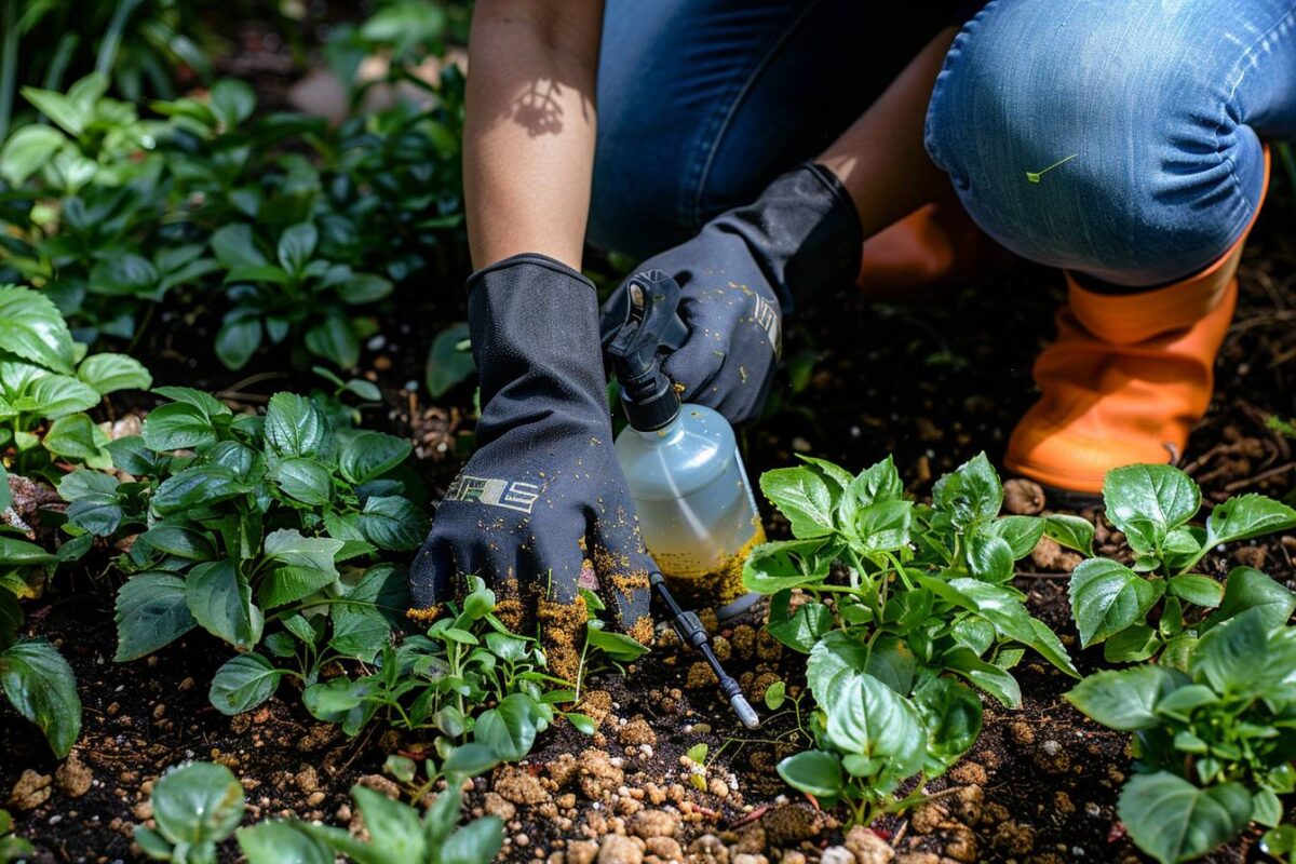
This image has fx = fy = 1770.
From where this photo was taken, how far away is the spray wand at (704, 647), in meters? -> The depth is 1.017 meters.
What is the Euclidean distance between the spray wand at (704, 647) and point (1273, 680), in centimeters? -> It comes to 31.1 centimeters.
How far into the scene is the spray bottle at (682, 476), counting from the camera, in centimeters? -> The camera is 104.0 centimeters from the spray bottle at (682, 476).
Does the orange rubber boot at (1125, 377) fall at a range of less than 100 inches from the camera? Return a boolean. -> true
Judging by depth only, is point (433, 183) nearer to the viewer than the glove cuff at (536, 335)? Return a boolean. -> false
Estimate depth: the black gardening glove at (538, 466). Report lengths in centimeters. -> Roughly 101.9 centimeters from the viewpoint.
